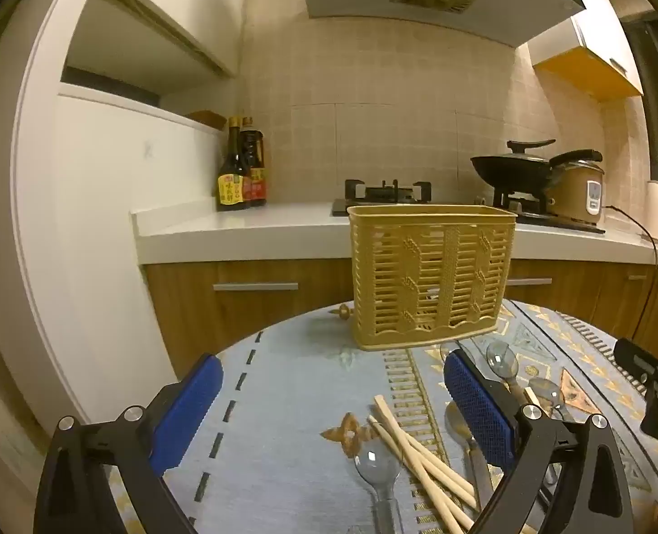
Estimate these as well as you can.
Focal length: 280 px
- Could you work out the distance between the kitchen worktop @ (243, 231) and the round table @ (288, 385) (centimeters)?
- about 24.2 centimeters
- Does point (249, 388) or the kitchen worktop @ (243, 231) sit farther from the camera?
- the kitchen worktop @ (243, 231)
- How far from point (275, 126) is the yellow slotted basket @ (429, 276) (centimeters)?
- about 85.9 centimeters
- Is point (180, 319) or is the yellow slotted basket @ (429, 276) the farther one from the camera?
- point (180, 319)
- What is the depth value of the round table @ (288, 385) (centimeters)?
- about 24.5 centimeters
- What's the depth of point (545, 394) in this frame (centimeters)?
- about 18.4 centimeters
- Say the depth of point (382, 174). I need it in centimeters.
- about 93.7 centimeters
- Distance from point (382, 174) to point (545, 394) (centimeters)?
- about 87.8 centimeters
